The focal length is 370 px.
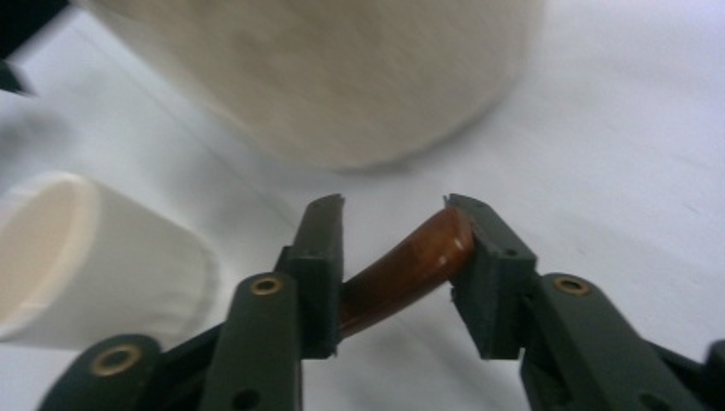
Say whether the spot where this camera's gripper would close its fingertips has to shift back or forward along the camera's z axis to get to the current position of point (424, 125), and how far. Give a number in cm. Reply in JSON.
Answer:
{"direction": "forward", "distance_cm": 2.6}

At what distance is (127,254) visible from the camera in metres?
0.137

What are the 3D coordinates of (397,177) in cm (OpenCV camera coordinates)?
(1.6, -1.3, 17.1)

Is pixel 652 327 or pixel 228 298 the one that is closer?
pixel 652 327

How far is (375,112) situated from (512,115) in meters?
0.075

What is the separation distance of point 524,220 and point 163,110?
0.830ft

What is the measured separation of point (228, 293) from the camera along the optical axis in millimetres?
177

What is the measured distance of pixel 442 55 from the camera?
0.370 ft

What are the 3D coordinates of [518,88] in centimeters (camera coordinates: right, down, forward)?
(7.2, -5.3, 16.9)

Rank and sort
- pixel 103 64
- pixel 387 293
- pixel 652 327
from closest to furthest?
pixel 387 293 < pixel 652 327 < pixel 103 64

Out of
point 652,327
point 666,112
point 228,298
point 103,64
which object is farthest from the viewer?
point 103,64

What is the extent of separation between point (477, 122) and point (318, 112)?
0.270 ft

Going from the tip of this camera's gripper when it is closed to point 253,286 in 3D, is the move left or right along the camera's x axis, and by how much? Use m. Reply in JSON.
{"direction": "left", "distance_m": 0.029}

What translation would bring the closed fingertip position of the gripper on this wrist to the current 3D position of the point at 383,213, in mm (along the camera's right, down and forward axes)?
(1, -3, 54)

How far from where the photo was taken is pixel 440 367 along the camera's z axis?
0.430 feet

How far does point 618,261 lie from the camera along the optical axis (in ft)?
0.413

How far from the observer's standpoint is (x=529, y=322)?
7.1cm

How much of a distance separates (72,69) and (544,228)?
42.4cm

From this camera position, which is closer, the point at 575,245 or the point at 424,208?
the point at 575,245

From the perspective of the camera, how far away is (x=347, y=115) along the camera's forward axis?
12.4 centimetres

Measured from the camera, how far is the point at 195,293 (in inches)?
6.62

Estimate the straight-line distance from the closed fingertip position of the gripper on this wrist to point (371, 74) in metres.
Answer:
0.045

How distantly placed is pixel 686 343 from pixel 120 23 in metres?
0.188

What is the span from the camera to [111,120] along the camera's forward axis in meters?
0.288

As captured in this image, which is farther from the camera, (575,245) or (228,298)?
(228,298)

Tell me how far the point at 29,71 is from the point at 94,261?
387mm

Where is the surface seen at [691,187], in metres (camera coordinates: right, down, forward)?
(0.114, -0.006, 0.127)
